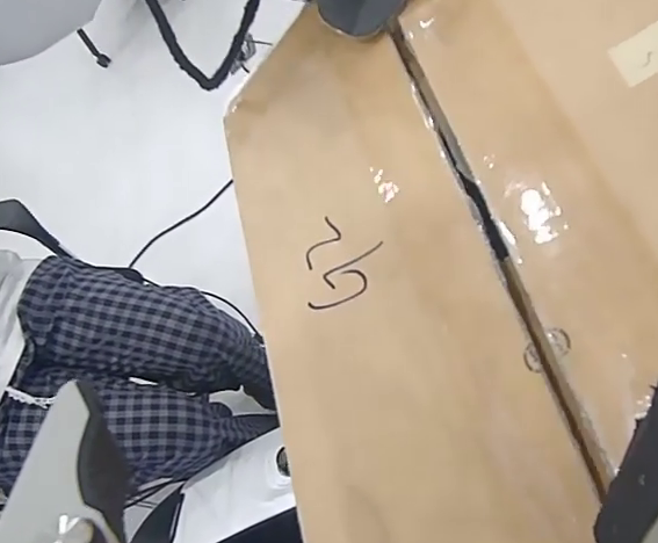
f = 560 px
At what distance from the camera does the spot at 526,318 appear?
approx. 17.6 centimetres
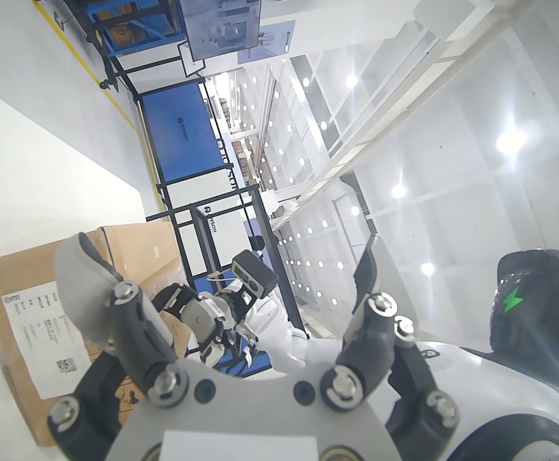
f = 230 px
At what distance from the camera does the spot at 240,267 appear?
approx. 32.4 centimetres
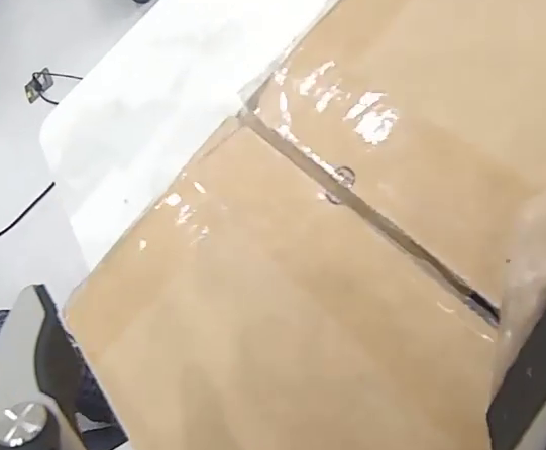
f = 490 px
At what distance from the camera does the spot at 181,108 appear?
approx. 47.0 centimetres
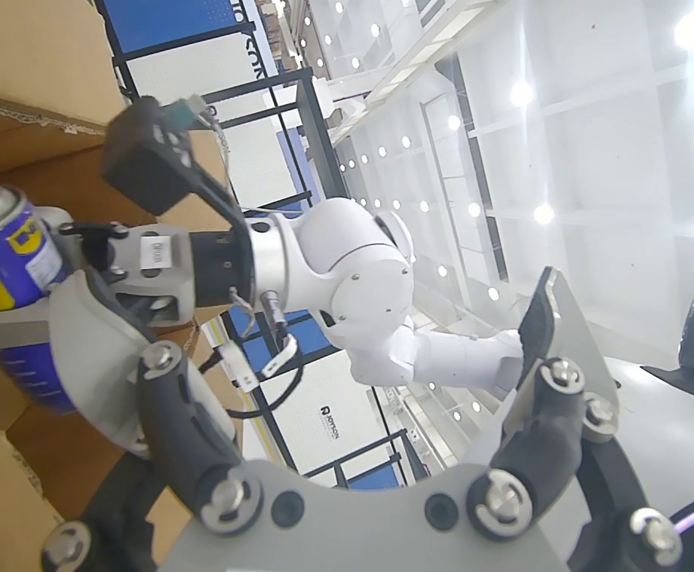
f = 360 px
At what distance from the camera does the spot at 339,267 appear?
approx. 27.8 centimetres
